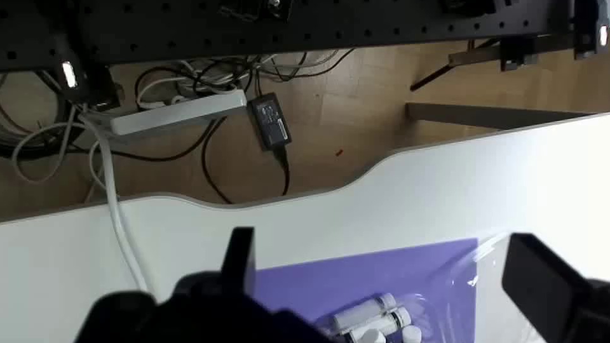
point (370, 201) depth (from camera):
53 cm
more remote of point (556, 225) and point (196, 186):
Point (196, 186)
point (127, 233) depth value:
45 cm
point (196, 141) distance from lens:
116 cm
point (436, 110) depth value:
118 cm
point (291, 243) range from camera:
51 cm
